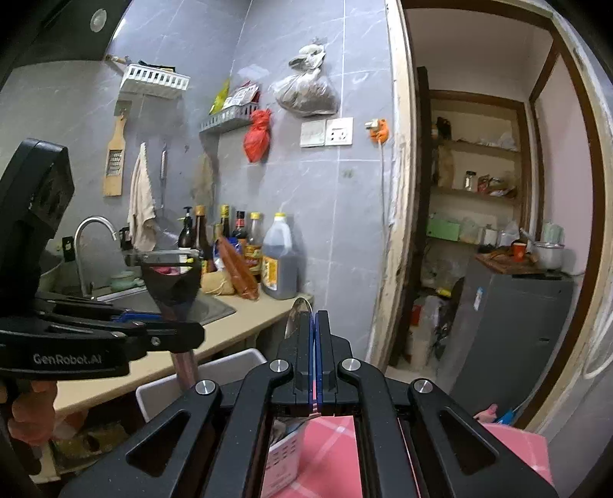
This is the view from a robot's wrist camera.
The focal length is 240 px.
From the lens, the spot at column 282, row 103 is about 59.0 cm away.
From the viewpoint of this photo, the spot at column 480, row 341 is 74.6 cm away.
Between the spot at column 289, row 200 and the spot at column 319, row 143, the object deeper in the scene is the spot at column 289, row 200.
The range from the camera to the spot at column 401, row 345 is 143.6 cm.
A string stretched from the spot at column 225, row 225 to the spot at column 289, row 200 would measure 27.7 cm.
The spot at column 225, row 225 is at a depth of 84.2 cm.
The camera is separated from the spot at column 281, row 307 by 64.8 cm.
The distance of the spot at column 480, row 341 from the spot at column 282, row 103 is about 114.4 cm.
